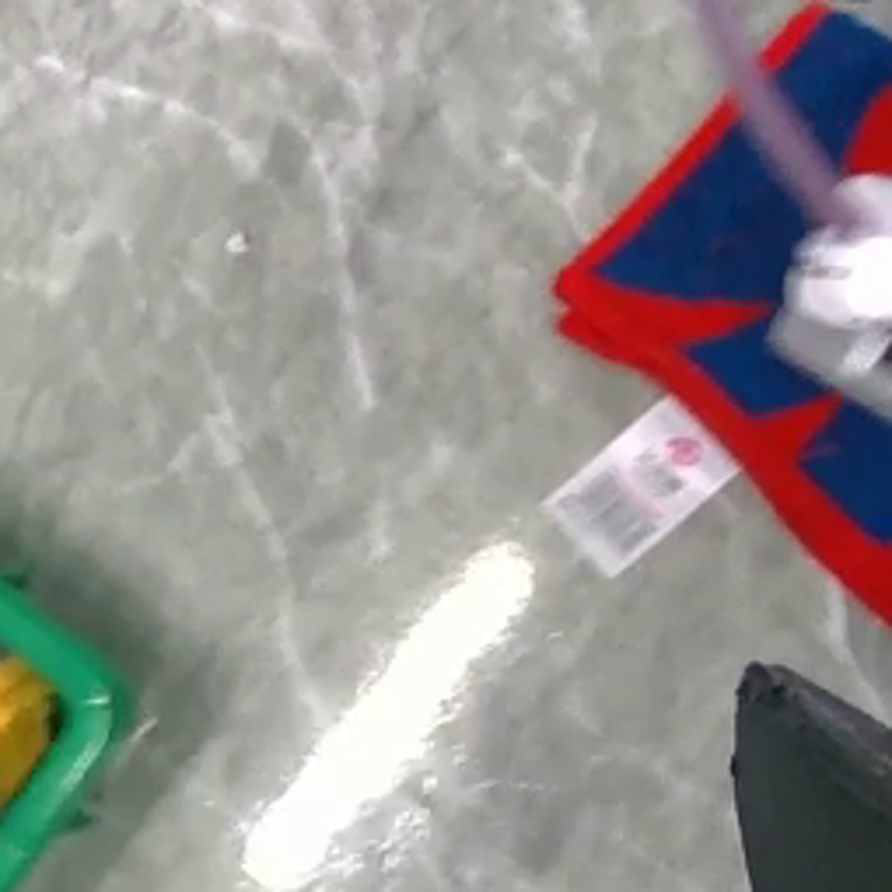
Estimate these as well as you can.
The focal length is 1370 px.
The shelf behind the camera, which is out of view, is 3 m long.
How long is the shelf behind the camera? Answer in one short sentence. The shelf is 3 m long.
How far should the jaws open to grab the white label located at (638,494) (m)? No need to be exact. 0.03
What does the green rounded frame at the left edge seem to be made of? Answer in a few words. Probably plastic
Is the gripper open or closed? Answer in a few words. Can't tell from this view
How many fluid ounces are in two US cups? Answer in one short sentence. Two US cups hold 16 US fluid ounces.
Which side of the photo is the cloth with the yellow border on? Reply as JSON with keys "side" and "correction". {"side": "right", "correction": "The cloth's border is red, not yellow."}
